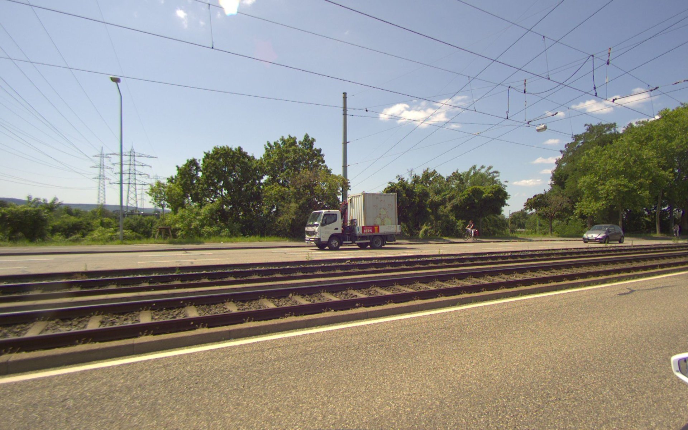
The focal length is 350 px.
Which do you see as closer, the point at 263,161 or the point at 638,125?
the point at 263,161

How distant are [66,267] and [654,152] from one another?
60.5 meters

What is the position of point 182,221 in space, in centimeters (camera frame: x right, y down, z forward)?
(-1076, 23, 2308)

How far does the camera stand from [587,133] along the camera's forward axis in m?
53.6

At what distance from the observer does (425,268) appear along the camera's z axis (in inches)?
396

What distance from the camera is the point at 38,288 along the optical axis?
760 centimetres

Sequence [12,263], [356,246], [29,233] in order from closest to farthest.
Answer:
1. [12,263]
2. [356,246]
3. [29,233]

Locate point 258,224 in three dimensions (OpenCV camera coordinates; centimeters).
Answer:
(-688, 54, 2744)

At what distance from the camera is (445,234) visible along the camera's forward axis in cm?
3335

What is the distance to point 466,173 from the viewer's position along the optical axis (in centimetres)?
5473

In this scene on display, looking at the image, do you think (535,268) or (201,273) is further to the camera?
(535,268)

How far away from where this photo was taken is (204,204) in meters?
25.2

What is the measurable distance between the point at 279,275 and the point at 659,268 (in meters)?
11.3

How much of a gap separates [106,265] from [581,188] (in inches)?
2385

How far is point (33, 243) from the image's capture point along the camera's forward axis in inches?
727

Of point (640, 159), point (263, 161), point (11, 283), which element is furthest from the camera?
point (640, 159)

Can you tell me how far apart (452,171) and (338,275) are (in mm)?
29293

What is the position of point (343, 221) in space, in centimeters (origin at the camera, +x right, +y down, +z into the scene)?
(-17, 22, 1998)

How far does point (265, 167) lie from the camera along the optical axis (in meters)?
28.3

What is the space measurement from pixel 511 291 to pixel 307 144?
26713mm

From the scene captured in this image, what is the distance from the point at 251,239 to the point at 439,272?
16646 millimetres

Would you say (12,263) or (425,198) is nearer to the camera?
(12,263)

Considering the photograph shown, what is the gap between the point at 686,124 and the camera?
46133mm
